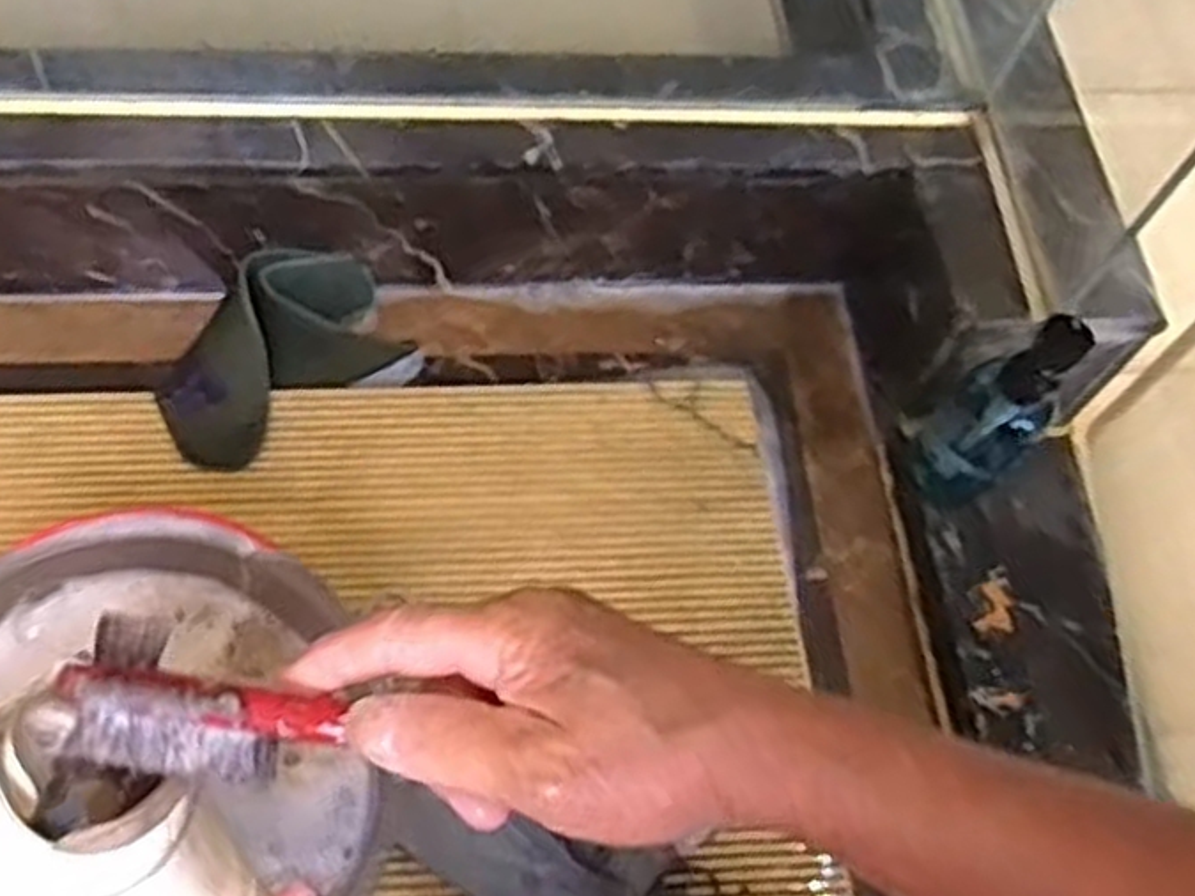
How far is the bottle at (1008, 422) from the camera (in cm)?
89.4
